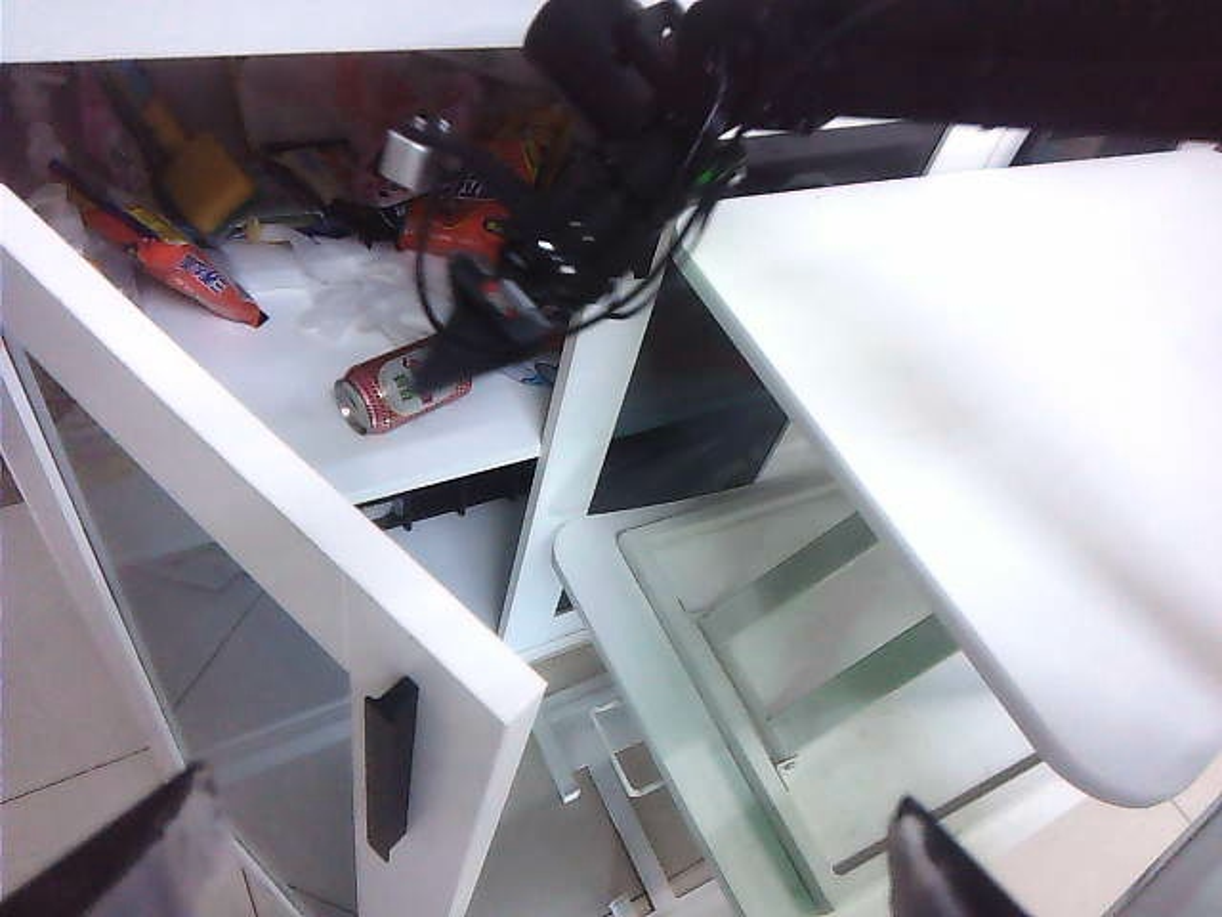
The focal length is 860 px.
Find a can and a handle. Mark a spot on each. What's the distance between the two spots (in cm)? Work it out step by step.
Can: pixel (379, 396), depth ≈ 75.2 cm
Handle: pixel (392, 711), depth ≈ 26.3 cm
Gap across the image ≈ 19.5 cm
Depth gap = 75.2 − 26.3 = 48.9 cm
Total distance = √(gap across the image² + depth gap²) = √(19.5² + 48.9²) = 52.6 cm
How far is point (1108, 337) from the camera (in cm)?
63.7
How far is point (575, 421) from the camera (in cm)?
80.0
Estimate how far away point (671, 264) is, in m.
0.685
